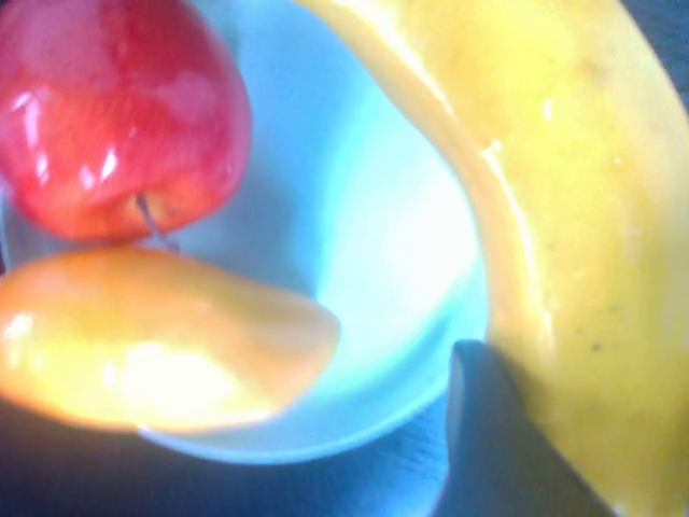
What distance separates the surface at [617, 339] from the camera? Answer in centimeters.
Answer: 8.8
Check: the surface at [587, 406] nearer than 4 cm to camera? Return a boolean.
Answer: False
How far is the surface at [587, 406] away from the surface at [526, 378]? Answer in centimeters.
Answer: 0.9
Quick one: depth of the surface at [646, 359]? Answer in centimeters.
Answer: 8.8
